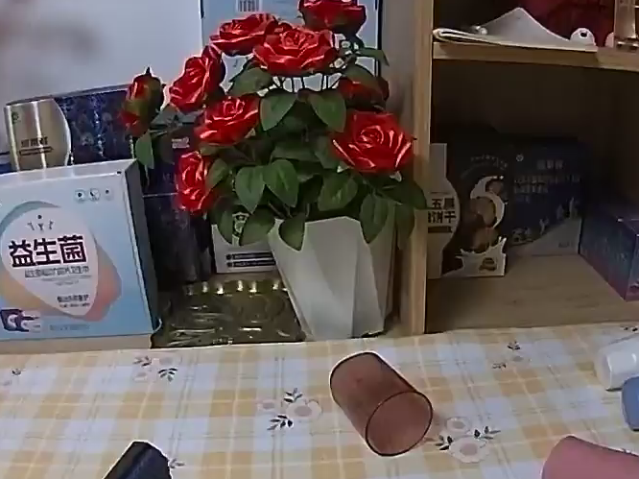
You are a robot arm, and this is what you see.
If the photo were rotated 90 degrees clockwise, would the pink cup at pixel <592, 477> appear above or below the brown translucent cup at pixel <390, 413>? Below.
From this camera angle, which side of the brown translucent cup at pixel <390, 413> should you search to find the pink cup at pixel <592, 477>: left or right? Right.
